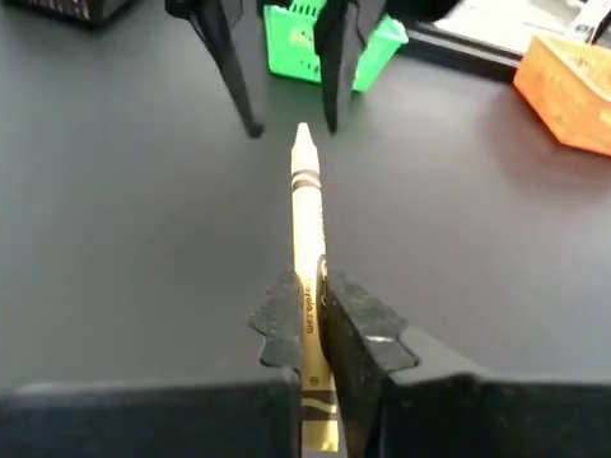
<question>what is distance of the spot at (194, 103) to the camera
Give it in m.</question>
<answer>0.29</answer>
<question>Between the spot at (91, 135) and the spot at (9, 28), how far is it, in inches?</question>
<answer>6</answer>
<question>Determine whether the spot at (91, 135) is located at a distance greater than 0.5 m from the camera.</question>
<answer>No.</answer>
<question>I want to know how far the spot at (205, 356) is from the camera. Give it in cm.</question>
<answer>16</answer>
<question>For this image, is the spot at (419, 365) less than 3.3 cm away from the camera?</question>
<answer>No.</answer>
